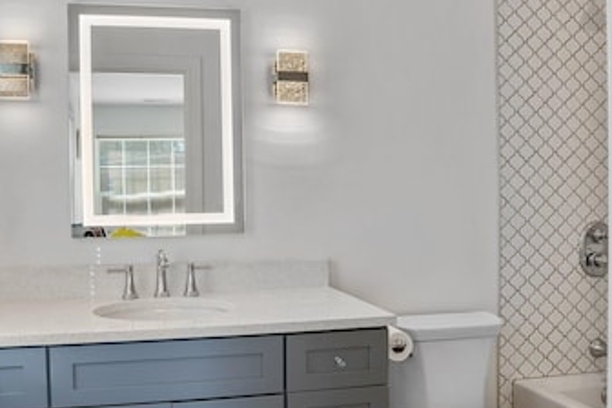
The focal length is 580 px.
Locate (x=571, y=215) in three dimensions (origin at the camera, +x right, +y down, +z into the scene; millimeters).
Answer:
(1127, 52, 2637)

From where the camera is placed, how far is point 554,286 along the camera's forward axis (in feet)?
8.59

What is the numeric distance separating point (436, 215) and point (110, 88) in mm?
1387

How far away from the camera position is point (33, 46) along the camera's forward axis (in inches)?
77.6

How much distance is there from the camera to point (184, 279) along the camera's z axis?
2108 mm

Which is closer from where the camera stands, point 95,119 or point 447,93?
point 95,119

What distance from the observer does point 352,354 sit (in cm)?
177

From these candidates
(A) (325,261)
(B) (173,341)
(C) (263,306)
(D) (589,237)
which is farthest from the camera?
(A) (325,261)

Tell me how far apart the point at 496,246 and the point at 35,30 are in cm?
200

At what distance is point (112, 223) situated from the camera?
81.2 inches

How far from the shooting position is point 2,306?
183 centimetres

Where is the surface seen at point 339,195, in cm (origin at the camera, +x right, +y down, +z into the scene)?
(12, -3, 232)

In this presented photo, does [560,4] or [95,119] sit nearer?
[95,119]

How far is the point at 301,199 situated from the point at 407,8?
0.89 m

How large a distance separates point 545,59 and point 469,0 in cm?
42

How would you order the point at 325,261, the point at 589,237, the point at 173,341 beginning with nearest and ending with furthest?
the point at 589,237 < the point at 173,341 < the point at 325,261

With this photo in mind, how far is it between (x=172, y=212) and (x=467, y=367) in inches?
48.5

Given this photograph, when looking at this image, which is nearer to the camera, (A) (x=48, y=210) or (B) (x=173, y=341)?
(B) (x=173, y=341)

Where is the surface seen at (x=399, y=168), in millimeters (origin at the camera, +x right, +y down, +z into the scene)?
(369, -143, 2402)

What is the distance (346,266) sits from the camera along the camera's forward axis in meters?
2.33

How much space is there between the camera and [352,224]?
7.66ft

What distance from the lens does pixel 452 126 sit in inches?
97.3

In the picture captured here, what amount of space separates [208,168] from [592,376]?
1914 mm
